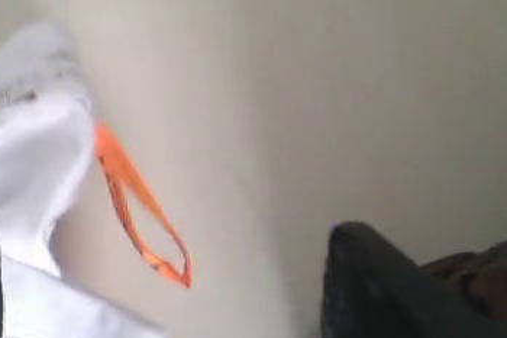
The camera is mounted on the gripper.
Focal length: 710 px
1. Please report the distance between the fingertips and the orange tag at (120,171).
4.7 inches.
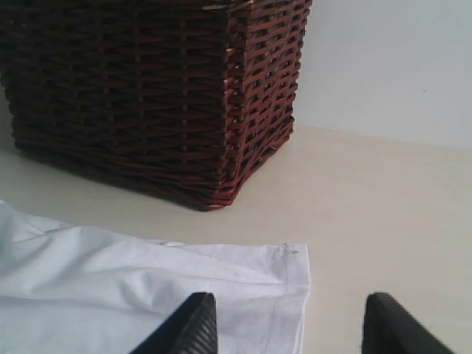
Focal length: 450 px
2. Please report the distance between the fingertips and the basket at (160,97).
13.3 inches.
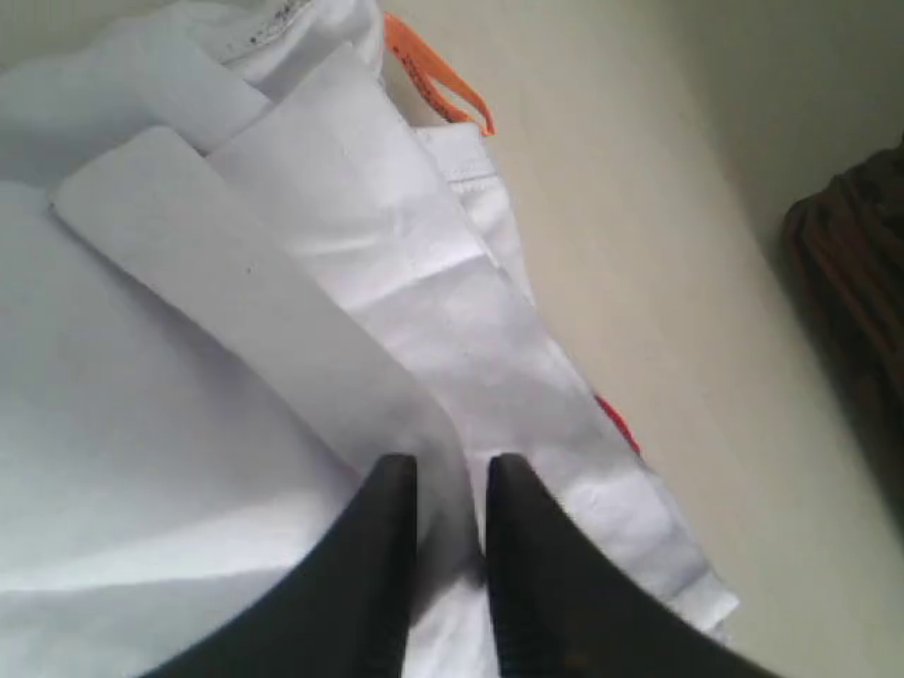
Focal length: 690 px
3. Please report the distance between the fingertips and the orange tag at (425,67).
7.1 inches.
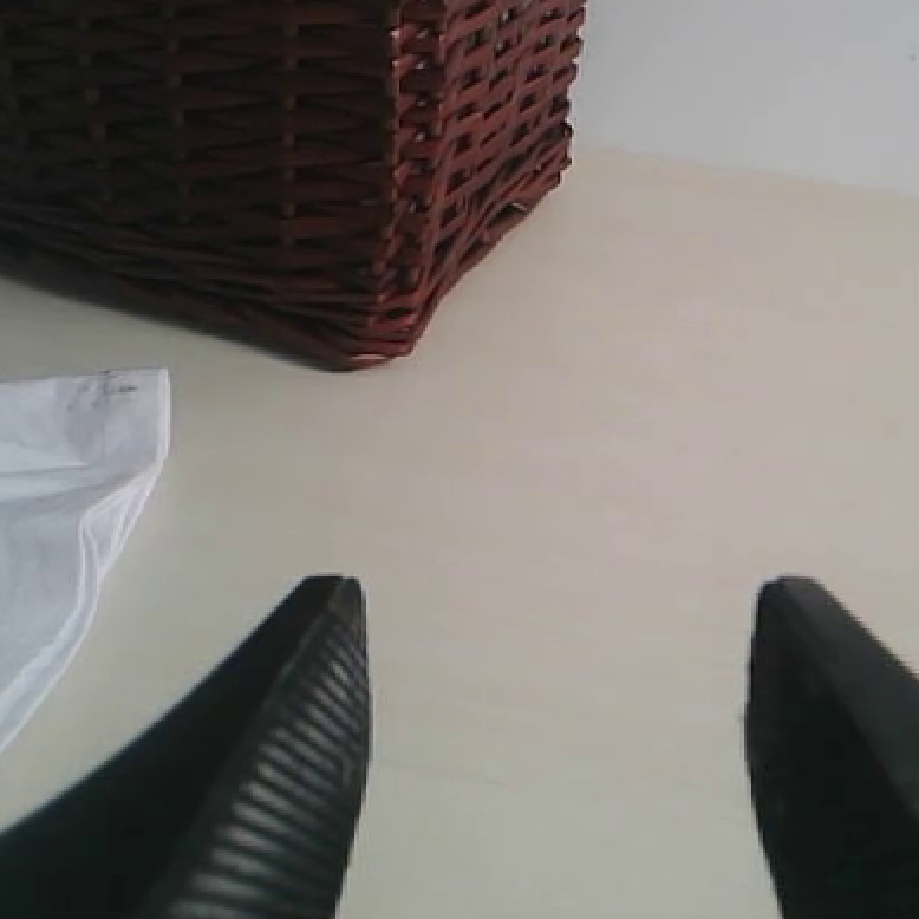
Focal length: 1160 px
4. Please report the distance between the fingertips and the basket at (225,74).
13.3 inches.
